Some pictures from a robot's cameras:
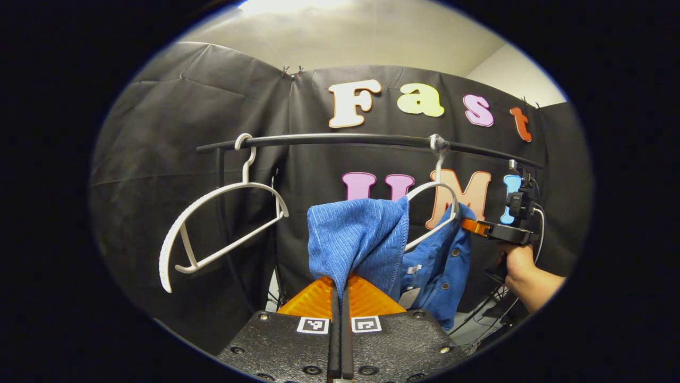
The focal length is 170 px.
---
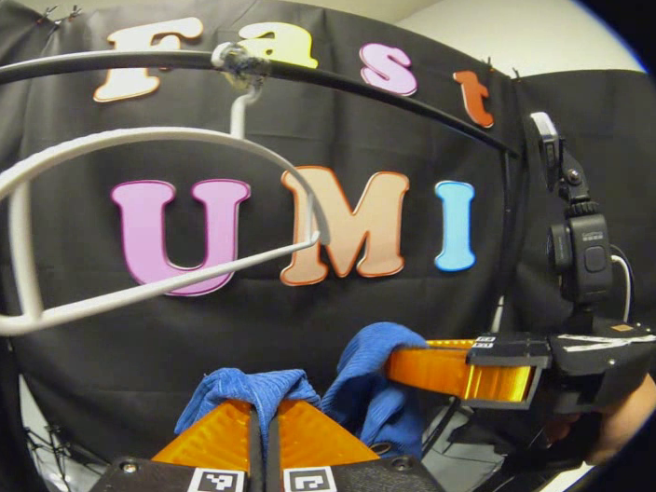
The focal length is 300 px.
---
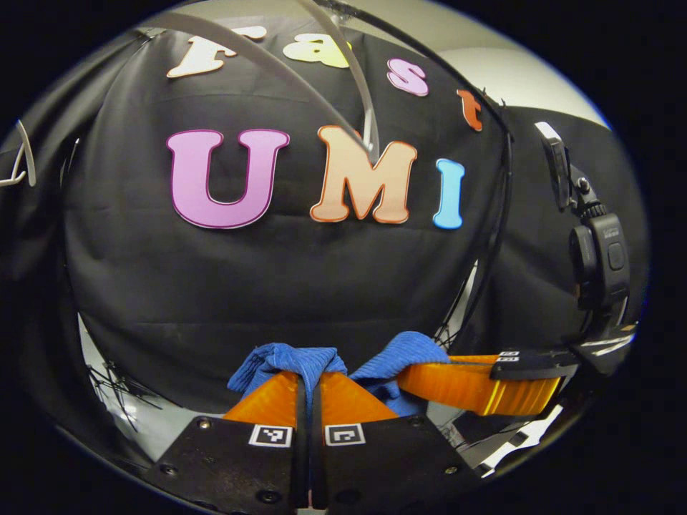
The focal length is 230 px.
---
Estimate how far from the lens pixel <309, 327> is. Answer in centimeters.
~62.1 cm

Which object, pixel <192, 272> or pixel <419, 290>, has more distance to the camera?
pixel <419, 290>

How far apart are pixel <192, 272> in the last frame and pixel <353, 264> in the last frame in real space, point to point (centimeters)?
~42.3 cm

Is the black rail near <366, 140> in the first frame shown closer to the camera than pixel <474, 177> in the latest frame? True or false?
true

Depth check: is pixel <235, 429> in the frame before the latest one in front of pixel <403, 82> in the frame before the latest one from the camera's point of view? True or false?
true

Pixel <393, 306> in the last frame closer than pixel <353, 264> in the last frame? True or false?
false

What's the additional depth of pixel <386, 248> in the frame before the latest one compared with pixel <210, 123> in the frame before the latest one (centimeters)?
~14.7 cm

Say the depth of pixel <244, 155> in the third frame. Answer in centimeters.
~45.5 cm

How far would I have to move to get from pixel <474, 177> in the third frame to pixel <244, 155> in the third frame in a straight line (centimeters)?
~85.8 cm

